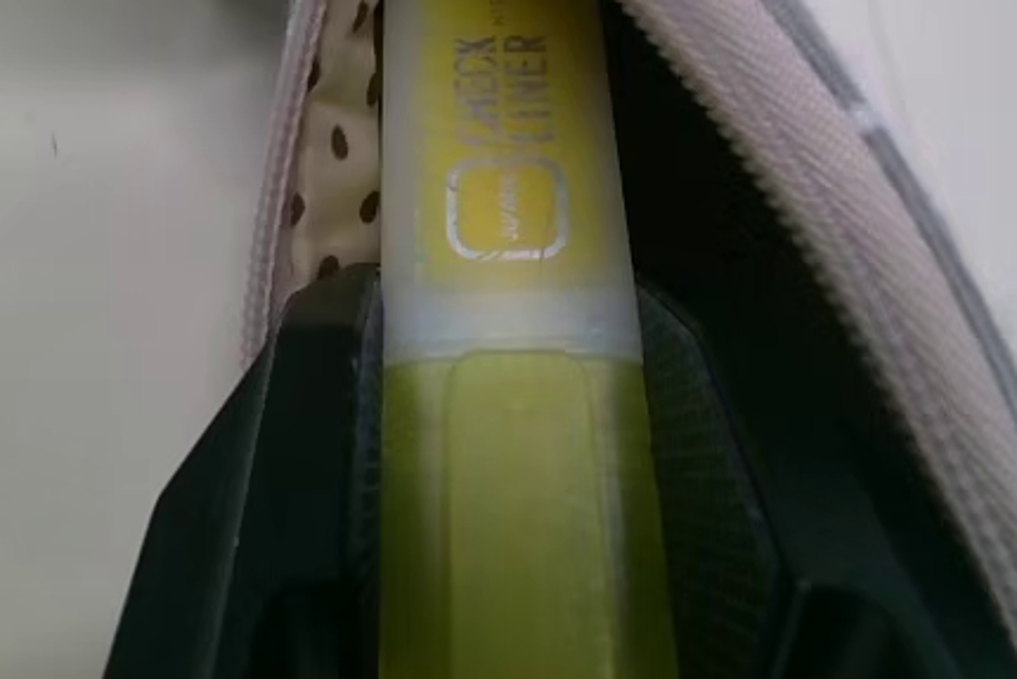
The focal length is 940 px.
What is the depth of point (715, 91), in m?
0.070
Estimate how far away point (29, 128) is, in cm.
11.0
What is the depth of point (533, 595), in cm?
7.4
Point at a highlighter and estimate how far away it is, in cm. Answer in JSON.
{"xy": [526, 651], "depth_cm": 7.3}
